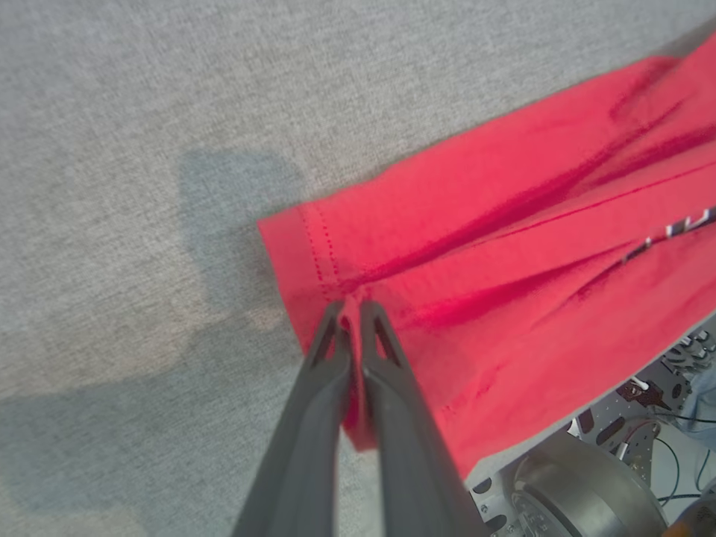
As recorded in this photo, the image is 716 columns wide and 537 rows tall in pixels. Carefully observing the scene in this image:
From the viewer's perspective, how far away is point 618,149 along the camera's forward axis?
15.1cm

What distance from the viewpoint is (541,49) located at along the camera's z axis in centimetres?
13.9

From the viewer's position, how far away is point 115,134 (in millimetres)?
106

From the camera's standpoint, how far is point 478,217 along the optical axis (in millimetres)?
136

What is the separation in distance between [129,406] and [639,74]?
9.21 inches

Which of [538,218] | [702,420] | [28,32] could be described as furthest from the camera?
[702,420]

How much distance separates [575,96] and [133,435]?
204mm

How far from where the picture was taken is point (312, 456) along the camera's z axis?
0.06 m

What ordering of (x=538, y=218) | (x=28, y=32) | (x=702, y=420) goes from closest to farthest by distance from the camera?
1. (x=28, y=32)
2. (x=538, y=218)
3. (x=702, y=420)

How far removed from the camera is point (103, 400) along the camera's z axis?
0.387 ft

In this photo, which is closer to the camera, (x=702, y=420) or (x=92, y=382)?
(x=92, y=382)

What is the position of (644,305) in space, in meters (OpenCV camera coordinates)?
(0.138, 0.018, 0.172)

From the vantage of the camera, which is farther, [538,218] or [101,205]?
[538,218]

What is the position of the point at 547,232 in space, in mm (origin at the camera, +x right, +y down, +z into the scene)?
(70, -13, 135)

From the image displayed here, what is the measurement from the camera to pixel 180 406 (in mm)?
125

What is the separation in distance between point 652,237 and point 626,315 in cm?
3.9

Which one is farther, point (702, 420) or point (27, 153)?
point (702, 420)

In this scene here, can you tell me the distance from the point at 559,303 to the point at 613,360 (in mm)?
61

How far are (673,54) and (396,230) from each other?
15.8cm

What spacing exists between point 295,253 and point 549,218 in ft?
0.31

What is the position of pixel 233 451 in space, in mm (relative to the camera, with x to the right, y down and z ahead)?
(-45, 66, 135)

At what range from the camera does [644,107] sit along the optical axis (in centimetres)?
14.9

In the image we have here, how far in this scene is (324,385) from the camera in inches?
2.92
